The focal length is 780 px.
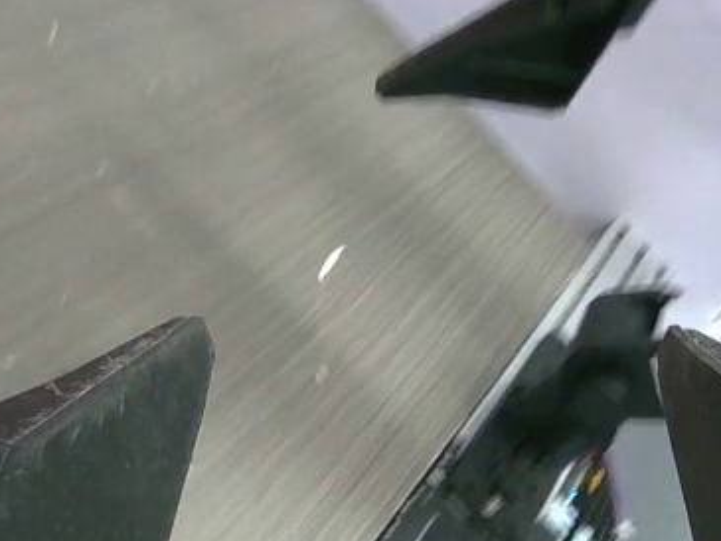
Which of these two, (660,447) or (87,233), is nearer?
(87,233)

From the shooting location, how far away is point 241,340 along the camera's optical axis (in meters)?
0.503

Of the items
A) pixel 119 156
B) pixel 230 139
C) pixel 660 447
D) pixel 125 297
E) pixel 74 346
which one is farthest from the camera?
pixel 660 447

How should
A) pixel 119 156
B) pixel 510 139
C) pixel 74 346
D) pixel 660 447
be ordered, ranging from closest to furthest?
pixel 74 346 → pixel 119 156 → pixel 660 447 → pixel 510 139

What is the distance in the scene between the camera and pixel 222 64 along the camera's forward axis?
618 mm

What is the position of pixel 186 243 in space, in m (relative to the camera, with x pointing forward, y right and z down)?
(0.517, -0.111, -0.018)

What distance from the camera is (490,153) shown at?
749 mm

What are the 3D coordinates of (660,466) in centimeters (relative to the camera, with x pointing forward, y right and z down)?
(64.7, 25.9, 17.0)

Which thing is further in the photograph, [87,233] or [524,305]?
[524,305]

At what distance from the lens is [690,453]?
4.96 inches

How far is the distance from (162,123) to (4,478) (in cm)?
50.0

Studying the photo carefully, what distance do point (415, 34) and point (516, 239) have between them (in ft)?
0.790

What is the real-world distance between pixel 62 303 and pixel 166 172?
0.124 metres

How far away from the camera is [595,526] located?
22.55 inches

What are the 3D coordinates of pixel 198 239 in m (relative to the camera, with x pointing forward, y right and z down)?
(0.524, -0.105, -0.021)

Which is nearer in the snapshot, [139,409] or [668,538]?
[139,409]

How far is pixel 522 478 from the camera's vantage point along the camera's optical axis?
1.803ft

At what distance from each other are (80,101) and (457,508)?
1.212 ft

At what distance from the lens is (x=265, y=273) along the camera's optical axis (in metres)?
0.538

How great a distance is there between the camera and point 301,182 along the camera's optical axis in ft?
1.963

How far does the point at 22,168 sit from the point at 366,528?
30.1cm

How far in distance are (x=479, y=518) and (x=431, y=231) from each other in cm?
23.8

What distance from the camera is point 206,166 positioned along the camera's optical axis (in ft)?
1.831
